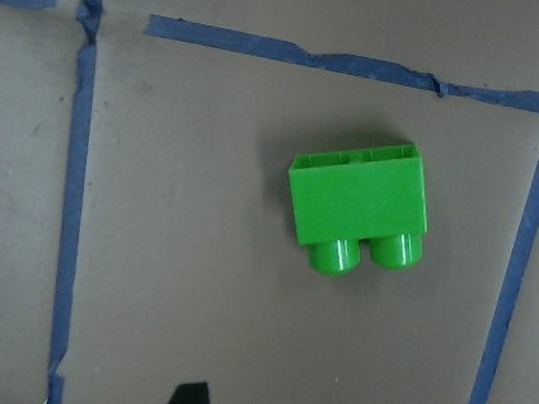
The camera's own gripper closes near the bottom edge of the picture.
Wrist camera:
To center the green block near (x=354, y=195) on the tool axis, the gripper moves 0.01 m left and 0.04 m up.
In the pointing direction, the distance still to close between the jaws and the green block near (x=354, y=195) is 0.12 m.
